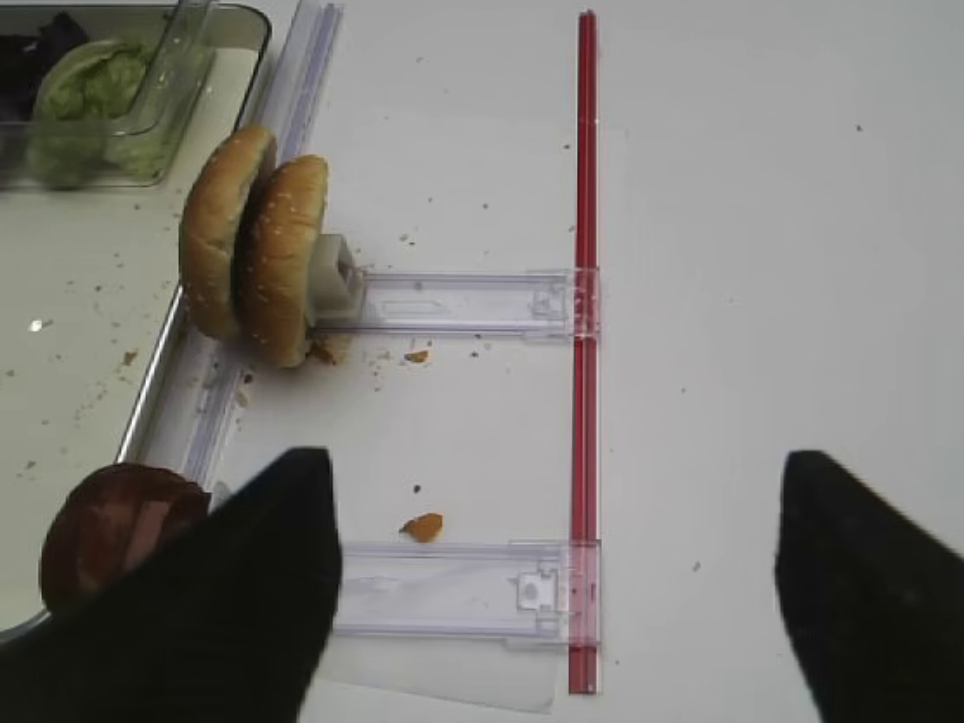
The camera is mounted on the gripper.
Vertically, in the tool's frame, how far is it from the tool tip's line to the patties?
down: 10.6 cm
how much to nudge the hand left or right for the patties
left: 14.5 cm
Tool tip moves 10 cm along its heading. Still short of the patties afterwards? (yes/no)
yes
